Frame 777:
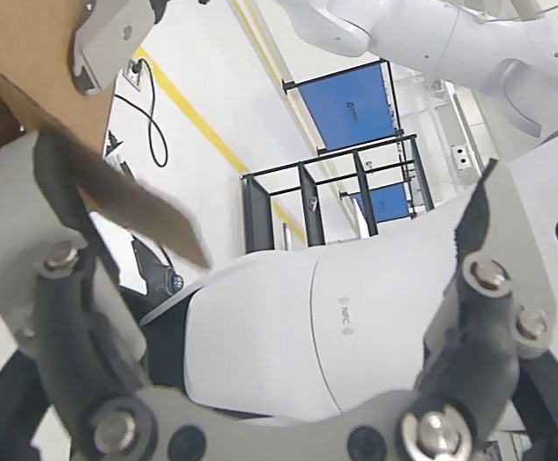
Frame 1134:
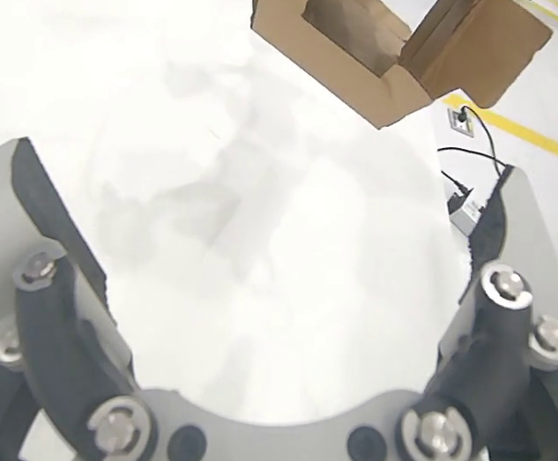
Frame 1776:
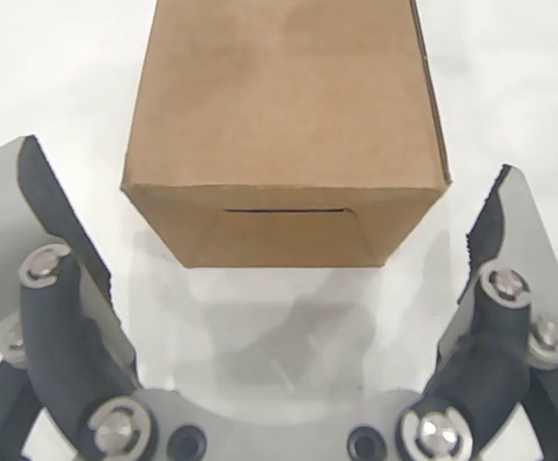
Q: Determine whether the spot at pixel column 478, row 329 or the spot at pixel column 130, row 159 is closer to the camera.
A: spot at pixel column 478, row 329
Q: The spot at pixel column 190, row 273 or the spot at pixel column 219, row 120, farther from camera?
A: spot at pixel column 190, row 273
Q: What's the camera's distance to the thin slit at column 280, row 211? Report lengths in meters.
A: 0.11
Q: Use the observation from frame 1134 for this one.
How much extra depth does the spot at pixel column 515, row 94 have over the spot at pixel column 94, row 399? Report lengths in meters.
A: 1.98
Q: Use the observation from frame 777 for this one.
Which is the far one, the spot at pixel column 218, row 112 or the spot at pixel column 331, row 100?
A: spot at pixel column 331, row 100
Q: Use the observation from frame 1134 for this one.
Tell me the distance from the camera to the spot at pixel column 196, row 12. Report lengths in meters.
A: 0.48
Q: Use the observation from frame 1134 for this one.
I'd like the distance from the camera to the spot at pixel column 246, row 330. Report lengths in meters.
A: 0.35
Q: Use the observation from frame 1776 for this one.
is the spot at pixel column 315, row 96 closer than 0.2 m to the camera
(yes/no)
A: Yes
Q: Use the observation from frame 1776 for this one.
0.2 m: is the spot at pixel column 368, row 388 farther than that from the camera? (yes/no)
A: No
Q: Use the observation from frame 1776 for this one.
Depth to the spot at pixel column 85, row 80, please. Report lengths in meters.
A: 0.21
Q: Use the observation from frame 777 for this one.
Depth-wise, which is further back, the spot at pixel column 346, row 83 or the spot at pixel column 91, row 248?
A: spot at pixel column 346, row 83
